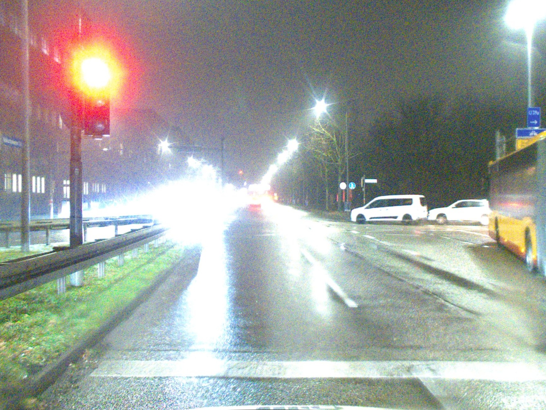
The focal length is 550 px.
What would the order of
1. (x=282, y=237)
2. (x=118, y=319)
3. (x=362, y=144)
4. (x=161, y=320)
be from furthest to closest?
1. (x=362, y=144)
2. (x=282, y=237)
3. (x=161, y=320)
4. (x=118, y=319)

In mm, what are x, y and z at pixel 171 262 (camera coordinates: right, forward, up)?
(-2211, 12023, -1185)

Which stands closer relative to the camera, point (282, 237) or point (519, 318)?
point (519, 318)

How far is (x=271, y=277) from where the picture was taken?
11.1 meters

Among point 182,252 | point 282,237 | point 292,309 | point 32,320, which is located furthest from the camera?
point 282,237

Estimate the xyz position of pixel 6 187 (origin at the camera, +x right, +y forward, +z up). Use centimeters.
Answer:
(-2567, 5302, 162)

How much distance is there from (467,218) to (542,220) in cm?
2541

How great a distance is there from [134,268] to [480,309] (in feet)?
20.1

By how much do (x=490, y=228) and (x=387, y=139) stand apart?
2204 inches

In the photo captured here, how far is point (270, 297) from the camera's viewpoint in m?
8.91

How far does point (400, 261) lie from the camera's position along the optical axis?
46.1 feet

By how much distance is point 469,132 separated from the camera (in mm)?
53024

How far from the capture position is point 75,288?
27.2ft

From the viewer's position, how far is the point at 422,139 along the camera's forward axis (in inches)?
2652

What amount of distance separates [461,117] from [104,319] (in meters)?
53.6

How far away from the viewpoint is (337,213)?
57.5m

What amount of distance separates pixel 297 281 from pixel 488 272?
14.6ft

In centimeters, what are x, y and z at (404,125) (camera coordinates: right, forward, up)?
(1647, 6919, 948)

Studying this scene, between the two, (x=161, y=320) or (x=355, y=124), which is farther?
(x=355, y=124)

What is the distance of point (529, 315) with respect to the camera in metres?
7.70

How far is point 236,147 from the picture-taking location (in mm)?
42030

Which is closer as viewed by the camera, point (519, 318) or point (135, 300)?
point (519, 318)

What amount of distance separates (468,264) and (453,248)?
168 inches
